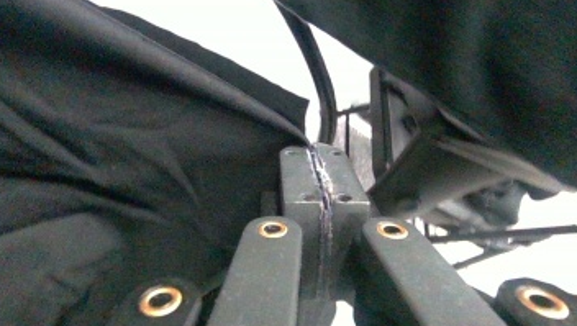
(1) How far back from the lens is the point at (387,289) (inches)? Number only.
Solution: 2.5
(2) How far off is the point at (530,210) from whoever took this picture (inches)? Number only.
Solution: 29.5
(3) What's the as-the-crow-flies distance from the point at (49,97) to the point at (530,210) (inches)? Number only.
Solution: 33.8
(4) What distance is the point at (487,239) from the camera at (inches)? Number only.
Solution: 27.5
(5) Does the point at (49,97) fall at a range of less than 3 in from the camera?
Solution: no
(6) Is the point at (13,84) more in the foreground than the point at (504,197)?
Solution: yes
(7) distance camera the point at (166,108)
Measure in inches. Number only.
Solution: 7.0
